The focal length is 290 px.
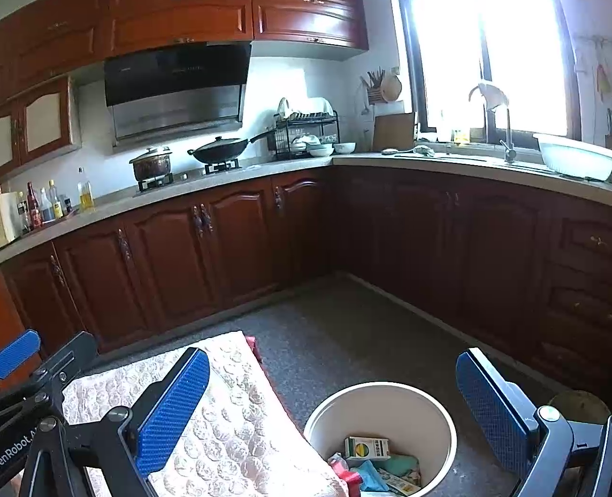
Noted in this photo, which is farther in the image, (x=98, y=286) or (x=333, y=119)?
(x=333, y=119)

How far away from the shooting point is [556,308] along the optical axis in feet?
2.46

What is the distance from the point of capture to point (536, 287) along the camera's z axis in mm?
814

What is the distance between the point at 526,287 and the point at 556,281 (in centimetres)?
12.9

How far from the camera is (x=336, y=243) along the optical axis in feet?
6.26

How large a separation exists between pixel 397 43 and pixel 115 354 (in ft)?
8.69

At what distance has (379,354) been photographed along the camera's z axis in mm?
1246

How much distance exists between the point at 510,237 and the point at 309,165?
3.779 ft

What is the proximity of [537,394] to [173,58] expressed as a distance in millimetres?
2455

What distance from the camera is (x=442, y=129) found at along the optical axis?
5.456 feet

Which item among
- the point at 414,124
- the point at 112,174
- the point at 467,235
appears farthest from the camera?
the point at 414,124

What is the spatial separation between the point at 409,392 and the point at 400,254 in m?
1.02

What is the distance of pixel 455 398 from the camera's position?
3.009ft

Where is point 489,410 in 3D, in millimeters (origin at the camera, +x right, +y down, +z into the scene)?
(62, 55, 74)

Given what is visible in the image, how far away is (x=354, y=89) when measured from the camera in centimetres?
215.2

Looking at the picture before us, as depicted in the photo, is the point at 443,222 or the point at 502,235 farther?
the point at 443,222

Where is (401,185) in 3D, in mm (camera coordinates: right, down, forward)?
(444, -300, 1311)

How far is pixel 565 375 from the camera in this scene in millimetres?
712

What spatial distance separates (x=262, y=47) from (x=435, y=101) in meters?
1.22

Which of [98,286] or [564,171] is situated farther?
[98,286]

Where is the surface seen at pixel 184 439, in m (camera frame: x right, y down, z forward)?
(-0.199, 0.294, 0.361)

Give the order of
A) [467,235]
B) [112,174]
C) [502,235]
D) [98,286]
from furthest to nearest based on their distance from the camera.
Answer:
1. [112,174]
2. [98,286]
3. [467,235]
4. [502,235]

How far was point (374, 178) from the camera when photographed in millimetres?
1463
